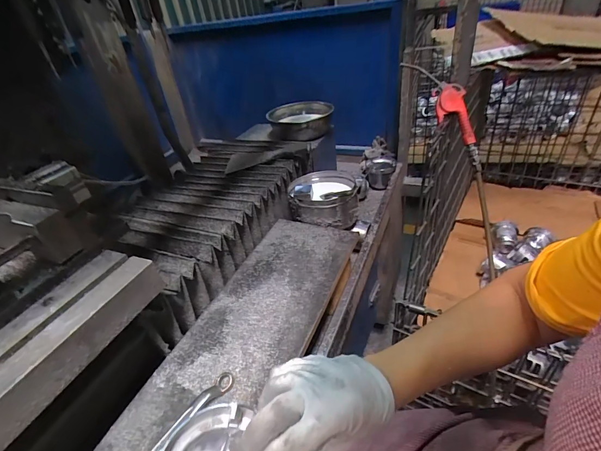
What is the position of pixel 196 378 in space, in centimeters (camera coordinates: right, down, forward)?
(-14.0, 20.7, 44.5)

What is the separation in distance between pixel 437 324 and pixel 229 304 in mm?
335

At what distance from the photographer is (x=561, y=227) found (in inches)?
46.20

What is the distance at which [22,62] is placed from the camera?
544 mm

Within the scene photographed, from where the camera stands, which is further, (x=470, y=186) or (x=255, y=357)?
(x=470, y=186)

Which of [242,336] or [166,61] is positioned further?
[166,61]

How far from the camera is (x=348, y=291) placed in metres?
0.621

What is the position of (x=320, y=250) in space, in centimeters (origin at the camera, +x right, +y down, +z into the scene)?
(3.9, 4.8, 63.7)

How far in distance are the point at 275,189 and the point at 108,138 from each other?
1.813 feet

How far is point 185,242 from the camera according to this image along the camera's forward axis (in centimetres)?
55.7

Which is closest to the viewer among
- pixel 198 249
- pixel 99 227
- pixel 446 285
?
pixel 99 227

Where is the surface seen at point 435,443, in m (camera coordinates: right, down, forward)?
(0.182, 0.292, 0.443)

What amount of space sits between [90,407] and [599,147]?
5.780 feet

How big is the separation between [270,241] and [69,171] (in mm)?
357

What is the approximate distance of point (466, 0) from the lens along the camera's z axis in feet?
2.381

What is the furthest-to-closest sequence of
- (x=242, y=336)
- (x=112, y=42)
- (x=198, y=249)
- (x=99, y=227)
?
1. (x=112, y=42)
2. (x=198, y=249)
3. (x=242, y=336)
4. (x=99, y=227)

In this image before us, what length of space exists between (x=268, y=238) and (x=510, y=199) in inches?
41.82

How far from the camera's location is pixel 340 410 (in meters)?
0.240

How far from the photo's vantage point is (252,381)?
43.5cm

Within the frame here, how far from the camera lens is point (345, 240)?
0.650m

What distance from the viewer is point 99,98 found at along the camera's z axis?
33.95 inches

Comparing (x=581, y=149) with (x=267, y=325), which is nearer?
(x=267, y=325)

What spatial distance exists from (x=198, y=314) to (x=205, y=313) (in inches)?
0.67
